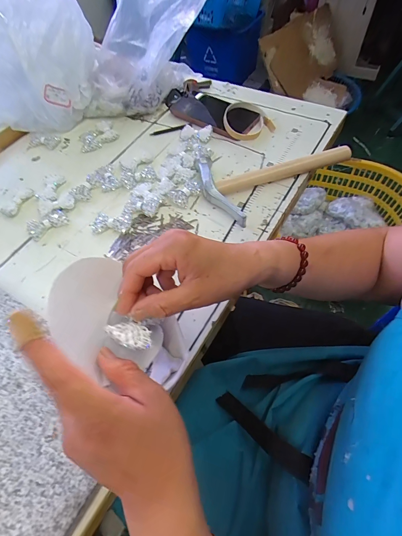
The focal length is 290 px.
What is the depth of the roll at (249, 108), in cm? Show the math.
Endpoints: (223, 124), (274, 124)
True size: about 9.2 cm
Size in pixels = 274 - 223 = 51 px
Depth = focal length * true size / size in pixels = 290 * 9.2 / 51 = 52.3 cm
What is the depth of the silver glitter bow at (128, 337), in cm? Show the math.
Endpoints: (105, 331), (151, 331)
True size: about 3.7 cm
Size in pixels = 151 - 105 = 46 px
Depth = focal length * true size / size in pixels = 290 * 3.7 / 46 = 23.3 cm
